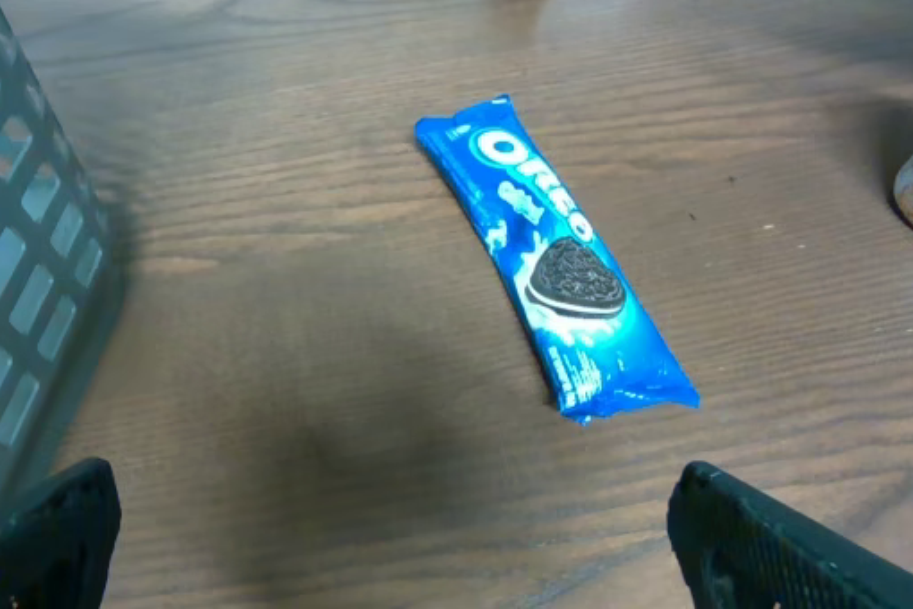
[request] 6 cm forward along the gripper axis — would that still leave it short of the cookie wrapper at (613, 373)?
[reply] Yes
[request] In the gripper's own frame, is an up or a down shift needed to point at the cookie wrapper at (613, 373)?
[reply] Down
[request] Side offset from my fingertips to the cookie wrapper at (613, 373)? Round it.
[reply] Right: 0.09 m
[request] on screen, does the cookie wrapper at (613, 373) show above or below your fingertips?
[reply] Above
